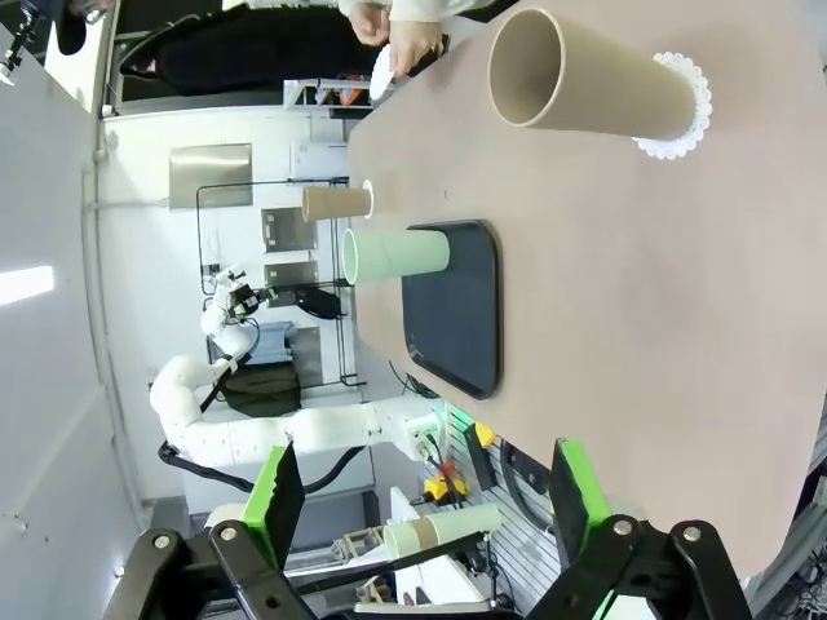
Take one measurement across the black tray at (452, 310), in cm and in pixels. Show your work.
Physical size ≈ 26.3 cm
Edges: (450, 223), (453, 384)
Apparent size = sqrt((453 - 450)^2 + (384 - 223)^2) = 161 px
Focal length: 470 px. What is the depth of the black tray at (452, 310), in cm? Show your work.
Depth = focal length * physical size / apparent size = 470 * 26.3 / 161 = 76.8 cm
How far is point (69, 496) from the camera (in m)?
2.64
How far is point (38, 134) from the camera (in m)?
2.29
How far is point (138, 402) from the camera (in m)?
4.17
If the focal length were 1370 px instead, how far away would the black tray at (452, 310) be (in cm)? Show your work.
Depth = focal length * physical size / apparent size = 1370 * 26.3 / 161 = 223.8 cm
